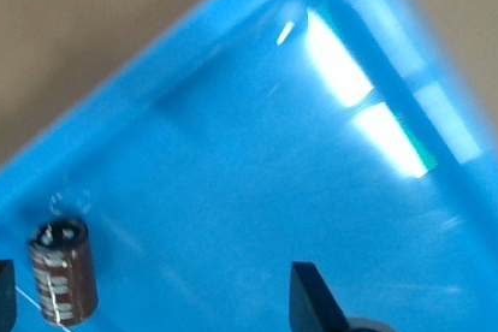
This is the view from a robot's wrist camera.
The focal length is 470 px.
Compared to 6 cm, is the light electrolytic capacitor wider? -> no
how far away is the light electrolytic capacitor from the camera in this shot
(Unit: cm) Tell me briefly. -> Around 20.7 cm.
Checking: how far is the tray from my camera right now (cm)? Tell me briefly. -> Maybe 21.4 cm.
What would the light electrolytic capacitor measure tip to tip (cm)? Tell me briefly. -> Looks like 5.0 cm.
